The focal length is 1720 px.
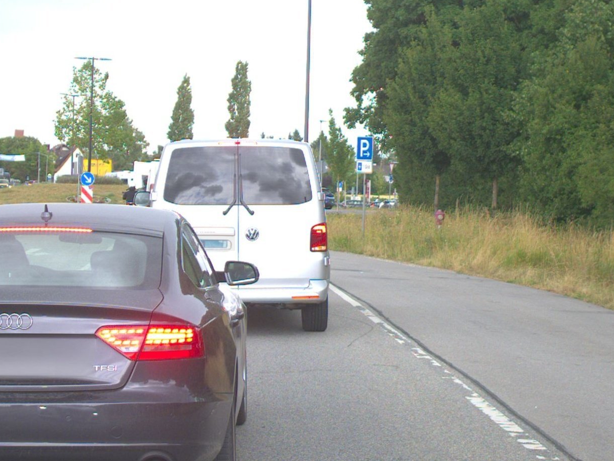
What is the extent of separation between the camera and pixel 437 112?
56.6 meters

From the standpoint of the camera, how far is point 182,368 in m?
7.07

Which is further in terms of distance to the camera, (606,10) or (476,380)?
(606,10)

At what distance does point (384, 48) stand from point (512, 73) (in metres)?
22.0

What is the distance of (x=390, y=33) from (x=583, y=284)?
4649 centimetres

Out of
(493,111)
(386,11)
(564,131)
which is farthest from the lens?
(386,11)

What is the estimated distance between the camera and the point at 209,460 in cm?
704

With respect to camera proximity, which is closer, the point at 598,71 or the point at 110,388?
the point at 110,388

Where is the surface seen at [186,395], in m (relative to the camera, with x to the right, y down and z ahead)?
(-0.49, 0.67, 7.05)

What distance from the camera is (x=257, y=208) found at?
16759mm

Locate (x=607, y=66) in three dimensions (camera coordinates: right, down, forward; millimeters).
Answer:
(7374, -4011, 42415)

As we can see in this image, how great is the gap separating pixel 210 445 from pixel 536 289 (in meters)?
21.3

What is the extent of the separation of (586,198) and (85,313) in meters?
35.6

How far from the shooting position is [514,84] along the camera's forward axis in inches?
2031

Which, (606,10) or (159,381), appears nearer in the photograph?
(159,381)

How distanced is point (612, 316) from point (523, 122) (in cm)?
3090

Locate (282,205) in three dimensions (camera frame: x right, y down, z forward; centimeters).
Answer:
(-24, -24, 1679)

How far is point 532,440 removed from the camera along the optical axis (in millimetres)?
10410

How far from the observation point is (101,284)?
7103mm

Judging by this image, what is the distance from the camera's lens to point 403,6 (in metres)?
71.0

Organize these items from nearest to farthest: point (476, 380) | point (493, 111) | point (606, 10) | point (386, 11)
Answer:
point (476, 380), point (606, 10), point (493, 111), point (386, 11)

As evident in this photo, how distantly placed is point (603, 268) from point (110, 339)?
22686mm

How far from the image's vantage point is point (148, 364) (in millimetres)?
7056
